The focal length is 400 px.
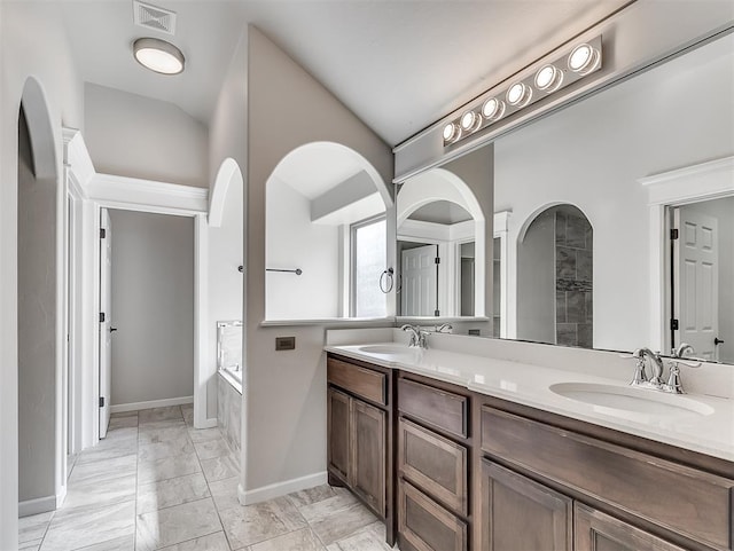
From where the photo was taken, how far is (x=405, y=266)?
111 inches

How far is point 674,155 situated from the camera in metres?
1.42

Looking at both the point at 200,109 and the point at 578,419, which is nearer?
the point at 578,419

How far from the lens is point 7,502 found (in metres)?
1.38

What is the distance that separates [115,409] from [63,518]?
84.5 inches

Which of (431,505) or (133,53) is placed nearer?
(431,505)

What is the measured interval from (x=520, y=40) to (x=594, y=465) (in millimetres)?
1714

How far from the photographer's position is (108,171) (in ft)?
11.2

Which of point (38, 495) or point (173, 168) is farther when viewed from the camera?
point (173, 168)

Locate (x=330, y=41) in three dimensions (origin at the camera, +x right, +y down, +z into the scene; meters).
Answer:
(-0.20, -1.33, 2.27)

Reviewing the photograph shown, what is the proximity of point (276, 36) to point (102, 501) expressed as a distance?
2988 mm

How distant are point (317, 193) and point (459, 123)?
2.40 meters

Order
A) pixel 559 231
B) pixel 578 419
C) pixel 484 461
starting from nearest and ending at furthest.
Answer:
pixel 578 419 → pixel 484 461 → pixel 559 231

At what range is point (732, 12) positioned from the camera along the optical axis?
49.2 inches

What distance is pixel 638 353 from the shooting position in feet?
4.54

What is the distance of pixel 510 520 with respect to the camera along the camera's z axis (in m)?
1.33

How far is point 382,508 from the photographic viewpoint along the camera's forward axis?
2025 mm

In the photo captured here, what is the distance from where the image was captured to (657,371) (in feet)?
4.44

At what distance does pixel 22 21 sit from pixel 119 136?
6.49ft

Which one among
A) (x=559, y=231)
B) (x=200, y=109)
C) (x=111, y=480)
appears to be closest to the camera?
(x=559, y=231)

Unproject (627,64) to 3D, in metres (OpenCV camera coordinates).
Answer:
(0.97, -0.78, 1.49)

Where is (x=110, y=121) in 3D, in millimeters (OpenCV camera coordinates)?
(-2209, -1324, 3457)

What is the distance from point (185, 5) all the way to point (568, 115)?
223 centimetres
